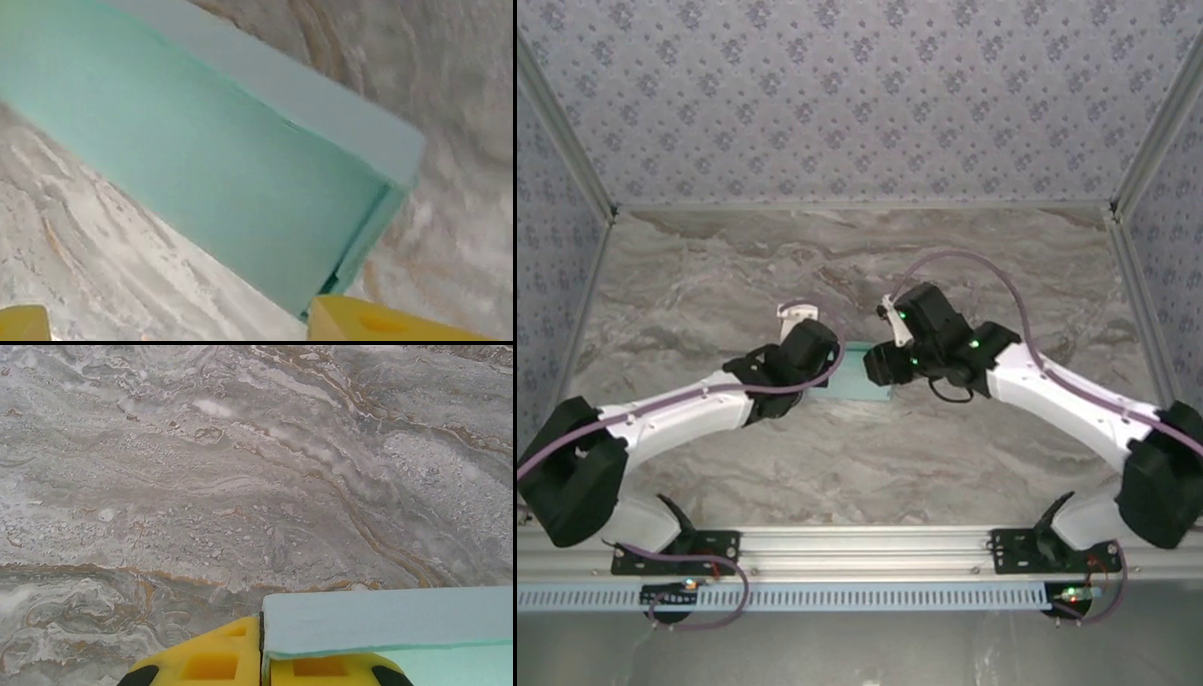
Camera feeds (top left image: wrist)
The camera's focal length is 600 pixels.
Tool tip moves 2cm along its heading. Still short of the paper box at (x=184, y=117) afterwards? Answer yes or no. Yes
